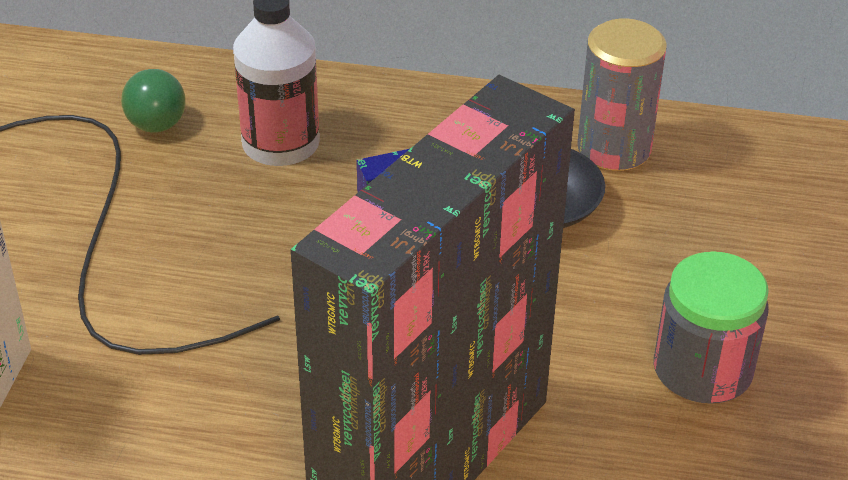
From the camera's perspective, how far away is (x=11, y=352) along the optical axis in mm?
1170

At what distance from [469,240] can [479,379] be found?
144mm

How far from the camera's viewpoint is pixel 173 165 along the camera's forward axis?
136.9cm

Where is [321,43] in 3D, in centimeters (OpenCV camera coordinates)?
(-17.0, -32.6, 258.0)

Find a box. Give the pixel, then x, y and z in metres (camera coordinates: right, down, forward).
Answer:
(436, 297), at (0.007, 0.034, 0.932)

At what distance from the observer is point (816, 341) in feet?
4.01

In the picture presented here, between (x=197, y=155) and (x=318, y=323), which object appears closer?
(x=318, y=323)

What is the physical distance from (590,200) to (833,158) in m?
0.24

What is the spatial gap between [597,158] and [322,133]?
24.8cm

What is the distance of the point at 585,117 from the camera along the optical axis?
4.425 feet

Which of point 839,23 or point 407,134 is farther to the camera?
point 839,23

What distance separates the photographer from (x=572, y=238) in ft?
4.29

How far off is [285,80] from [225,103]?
14.2 centimetres

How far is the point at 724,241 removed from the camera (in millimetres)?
1306

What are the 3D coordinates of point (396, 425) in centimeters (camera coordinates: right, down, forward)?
(-1.7, 11.5, 96.5)

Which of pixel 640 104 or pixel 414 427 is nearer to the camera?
pixel 414 427

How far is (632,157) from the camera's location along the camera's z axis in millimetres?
1357

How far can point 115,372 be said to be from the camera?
1192 millimetres
